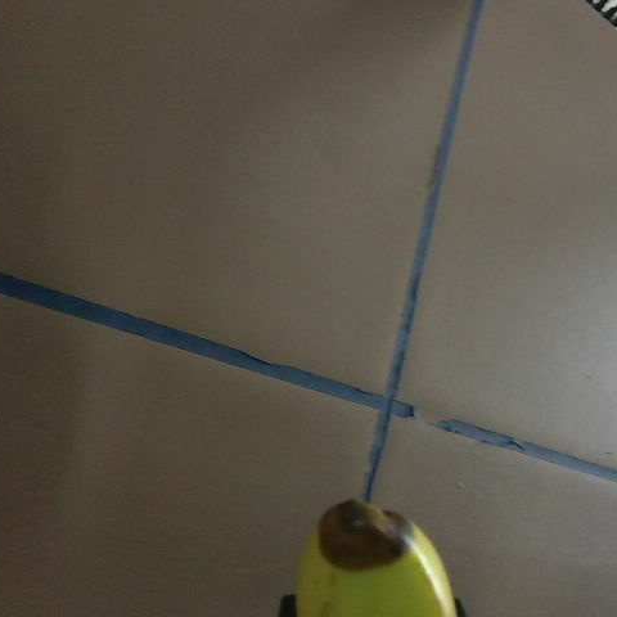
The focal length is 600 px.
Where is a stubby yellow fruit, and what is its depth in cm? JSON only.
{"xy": [370, 564], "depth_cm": 14.8}
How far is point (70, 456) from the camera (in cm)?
31.6
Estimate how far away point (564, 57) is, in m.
0.517
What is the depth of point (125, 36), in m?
0.335
